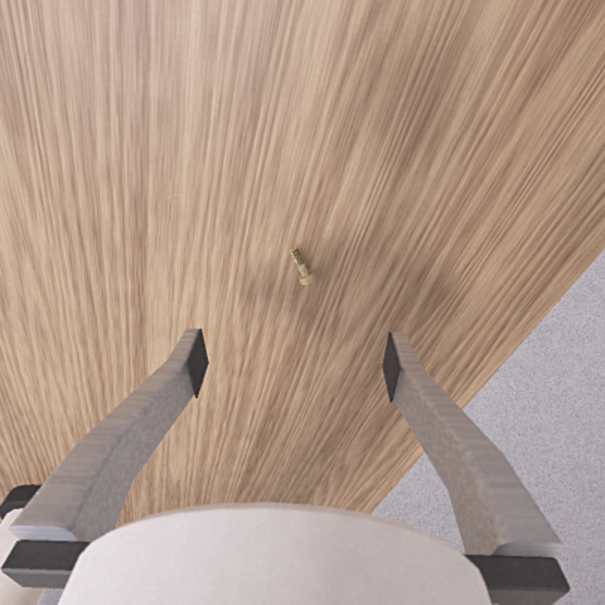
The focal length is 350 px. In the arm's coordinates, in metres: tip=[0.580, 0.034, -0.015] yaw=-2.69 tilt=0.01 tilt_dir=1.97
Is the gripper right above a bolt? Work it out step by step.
Bolt: pixel (301, 267)
Spot straight below the gripper: (300, 245)
Offset right in the picture: about 0.001 m
Offset up in the picture: about -0.010 m
Picture right, in the arm's axes = (cos(yaw), sin(yaw)) = (cos(-2.69), sin(-2.69)) = (-0.900, -0.436)
Picture up, in the arm's axes = (-sin(yaw), cos(yaw)) = (0.436, -0.900)
Move = offset right * picture right + offset up * picture up = 0.001 * (-0.900, -0.436) + (-0.010) * (0.436, -0.900) = (-0.005, 0.009) m
Target = tip + move = (0.580, 0.034) + (-0.005, 0.009) = (0.575, 0.043) m
Length of the move = sqrt((-0.005)^2 + 0.009^2) = 0.010 m
Lined up (within 0.02 m)? 0.010 < 0.02, so yes
